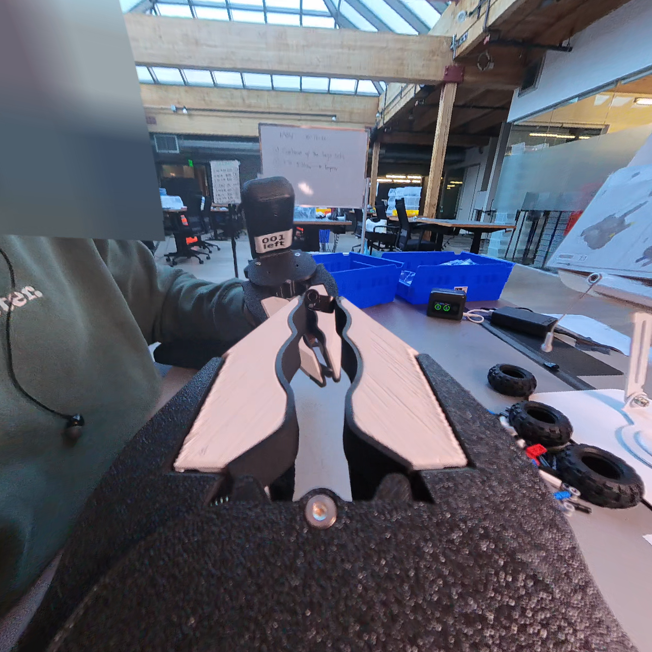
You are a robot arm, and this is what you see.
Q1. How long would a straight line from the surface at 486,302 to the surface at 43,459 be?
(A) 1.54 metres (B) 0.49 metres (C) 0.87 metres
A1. C

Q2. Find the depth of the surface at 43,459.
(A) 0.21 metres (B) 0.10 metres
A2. A

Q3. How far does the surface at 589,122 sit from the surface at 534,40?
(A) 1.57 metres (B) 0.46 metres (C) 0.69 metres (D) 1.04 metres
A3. A

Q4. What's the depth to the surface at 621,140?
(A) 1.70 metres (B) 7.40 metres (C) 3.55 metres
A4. C

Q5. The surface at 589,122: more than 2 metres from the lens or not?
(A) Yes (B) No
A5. A

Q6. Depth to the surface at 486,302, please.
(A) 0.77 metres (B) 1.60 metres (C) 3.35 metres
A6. A

